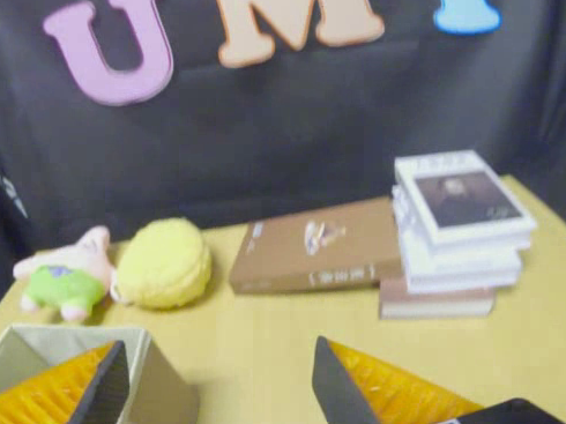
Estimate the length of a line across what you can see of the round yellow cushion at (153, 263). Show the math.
Physical size ≈ 15.6 cm
Edges: (118, 263), (211, 263)
Apparent size = 211 − 118 = 93 px
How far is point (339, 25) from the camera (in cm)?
72.3
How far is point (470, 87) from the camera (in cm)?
70.7
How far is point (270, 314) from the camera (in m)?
0.55
